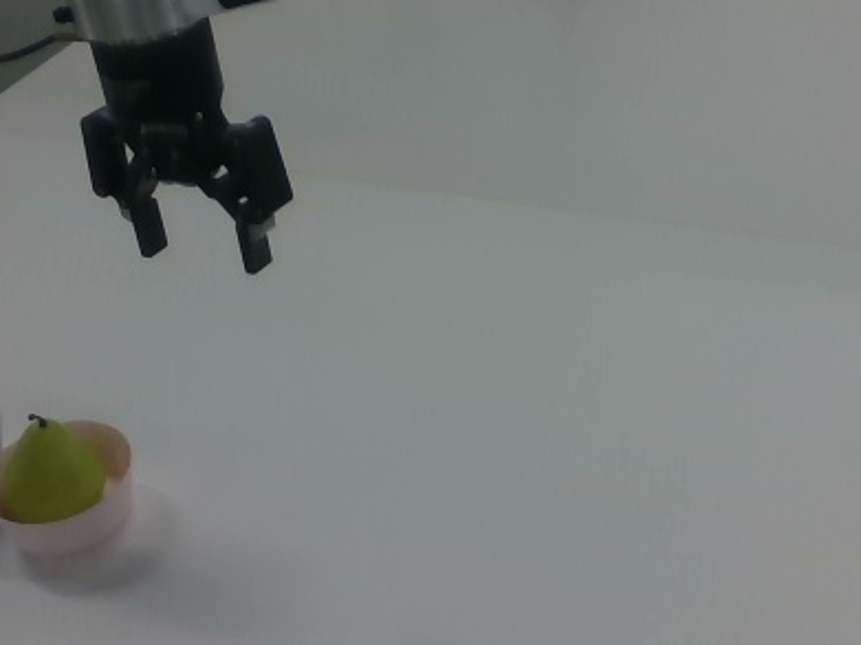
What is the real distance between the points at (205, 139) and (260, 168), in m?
0.04
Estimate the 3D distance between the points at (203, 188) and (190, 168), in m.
0.01
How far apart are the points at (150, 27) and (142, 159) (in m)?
0.10
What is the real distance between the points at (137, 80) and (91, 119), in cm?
8.7
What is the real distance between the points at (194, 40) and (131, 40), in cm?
3.8
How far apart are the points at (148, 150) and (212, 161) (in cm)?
4.4
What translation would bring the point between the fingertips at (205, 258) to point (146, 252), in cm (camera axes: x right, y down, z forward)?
-4.2, -0.4, 1.4
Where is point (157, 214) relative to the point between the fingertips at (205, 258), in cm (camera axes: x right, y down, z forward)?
-3.6, -3.0, 1.9
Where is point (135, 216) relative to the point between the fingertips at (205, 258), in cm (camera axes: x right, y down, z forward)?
-4.8, -2.8, 0.2
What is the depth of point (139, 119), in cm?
81.7
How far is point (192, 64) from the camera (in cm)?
81.2
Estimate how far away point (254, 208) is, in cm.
83.3
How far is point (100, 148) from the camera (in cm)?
88.7
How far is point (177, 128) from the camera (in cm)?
83.9
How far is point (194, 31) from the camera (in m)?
0.82
